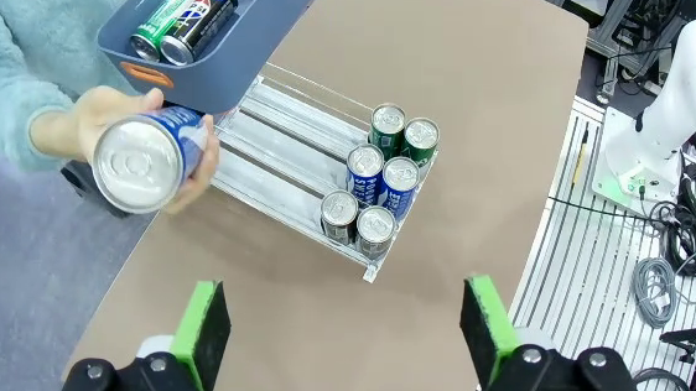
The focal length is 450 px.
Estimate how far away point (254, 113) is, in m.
0.806
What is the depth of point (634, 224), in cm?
85.0
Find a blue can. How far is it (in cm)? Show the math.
Position in the image: (364, 160)
Edge pixels: (348, 175), (380, 175)
Size in pixels = 380 − 348 = 32 px
Physical size ≈ 4.4 cm
Distance from the camera = focal length × physical size ÷ size in pixels = 450 × 4.4 ÷ 32 = 61.9 cm
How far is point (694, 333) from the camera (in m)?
0.586
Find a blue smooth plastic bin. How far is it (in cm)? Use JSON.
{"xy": [263, 15], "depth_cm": 51.7}
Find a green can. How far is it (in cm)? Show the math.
Position in the image: (387, 116)
Edge pixels: (371, 130), (402, 134)
Size in pixels = √((402 − 371)² + (134 − 130)²) = 31 px
Physical size ≈ 4.4 cm
Distance from the camera = focal length × physical size ÷ size in pixels = 450 × 4.4 ÷ 31 = 63.9 cm
